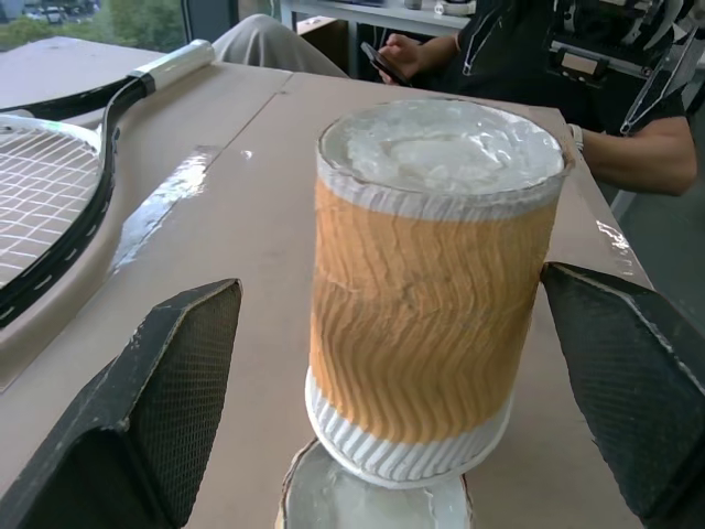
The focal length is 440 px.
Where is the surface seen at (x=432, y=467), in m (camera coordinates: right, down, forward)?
(0.020, 0.051, 0.110)

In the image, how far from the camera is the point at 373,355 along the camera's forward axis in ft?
0.311

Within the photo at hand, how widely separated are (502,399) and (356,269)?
0.180ft

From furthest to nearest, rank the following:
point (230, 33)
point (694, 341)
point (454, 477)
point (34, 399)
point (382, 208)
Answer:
point (230, 33) → point (34, 399) → point (454, 477) → point (382, 208) → point (694, 341)

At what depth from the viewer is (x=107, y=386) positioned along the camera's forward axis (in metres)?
0.060

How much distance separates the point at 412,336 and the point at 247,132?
408 mm

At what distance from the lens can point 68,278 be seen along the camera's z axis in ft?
0.897

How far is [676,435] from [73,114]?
51.7 cm

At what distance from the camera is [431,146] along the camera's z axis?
87mm

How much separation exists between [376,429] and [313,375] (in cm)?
2.2

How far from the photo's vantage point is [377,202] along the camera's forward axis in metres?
0.083

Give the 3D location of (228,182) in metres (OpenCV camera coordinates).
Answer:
(-0.106, -0.073, 0.374)

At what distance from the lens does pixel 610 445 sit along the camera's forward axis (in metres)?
0.075

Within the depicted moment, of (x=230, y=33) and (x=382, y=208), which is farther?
(x=230, y=33)

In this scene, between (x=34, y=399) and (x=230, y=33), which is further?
(x=230, y=33)

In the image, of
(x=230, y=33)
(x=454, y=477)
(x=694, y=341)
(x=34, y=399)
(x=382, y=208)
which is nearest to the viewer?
(x=694, y=341)

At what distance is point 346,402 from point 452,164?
0.062 meters

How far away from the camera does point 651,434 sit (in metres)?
0.065

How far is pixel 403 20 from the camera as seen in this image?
1176 mm

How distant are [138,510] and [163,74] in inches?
21.41

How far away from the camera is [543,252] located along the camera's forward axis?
0.091m

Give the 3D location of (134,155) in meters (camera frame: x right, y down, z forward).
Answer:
(-0.198, -0.102, 0.395)

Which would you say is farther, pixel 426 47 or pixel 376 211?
pixel 426 47
